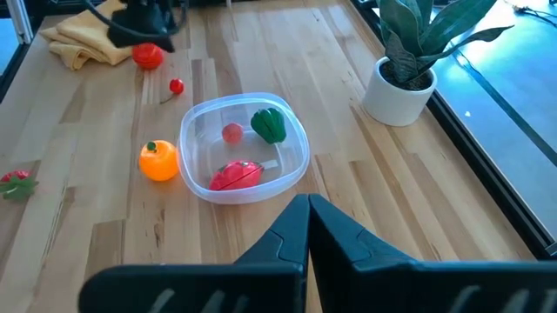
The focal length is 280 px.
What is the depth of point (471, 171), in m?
0.432
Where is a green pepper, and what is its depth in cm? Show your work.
Location: (267, 120)
Opposite edges: (265, 109), (271, 144)
Apparent span = √((271 − 265)² + (144 − 109)²) = 36 px
Actual span ≈ 5.2 cm
Depth = focal length × actual span ÷ apparent span = 280 × 5.2 ÷ 36 = 40.4 cm
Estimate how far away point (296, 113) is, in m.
0.488
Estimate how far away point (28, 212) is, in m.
0.363
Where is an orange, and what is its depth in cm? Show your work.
Location: (159, 153)
Opposite edges: (158, 140), (158, 180)
Apparent span = 180 − 140 = 40 px
Actual span ≈ 5.4 cm
Depth = focal length × actual span ÷ apparent span = 280 × 5.4 ÷ 40 = 37.8 cm
